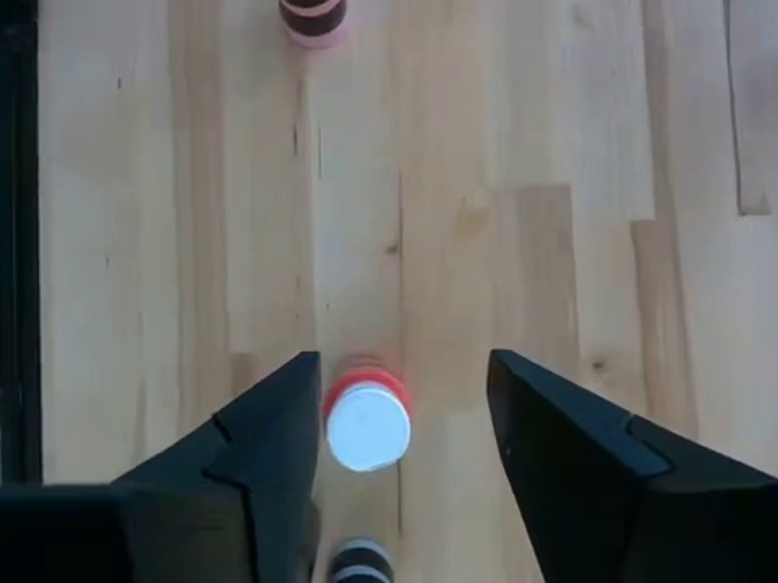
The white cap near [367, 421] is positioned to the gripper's left.
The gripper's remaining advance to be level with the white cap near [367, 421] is 4.6 cm.
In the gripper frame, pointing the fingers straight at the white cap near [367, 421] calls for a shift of 1.0 cm to the left and 4.4 cm down.
